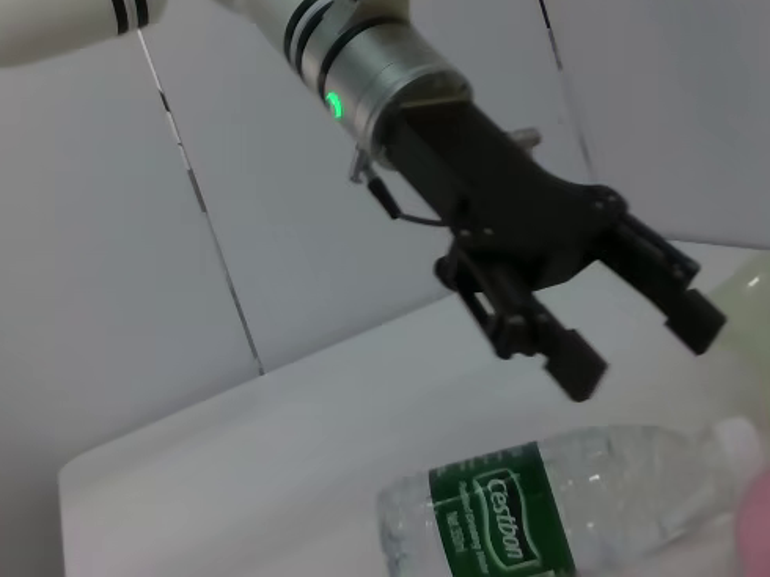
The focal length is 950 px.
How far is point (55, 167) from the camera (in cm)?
87.3
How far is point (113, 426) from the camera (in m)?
0.899
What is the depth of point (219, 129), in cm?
91.7
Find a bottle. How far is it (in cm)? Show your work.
Pixel: (579, 502)
Edges: (382, 545), (761, 462)
Size in the image = √((761 - 382)² + (545 - 462)²) = 388 px
True size ≈ 17.6 cm
Depth = focal length · true size / size in the image = 950 · 17.6 / 388 = 43.1 cm
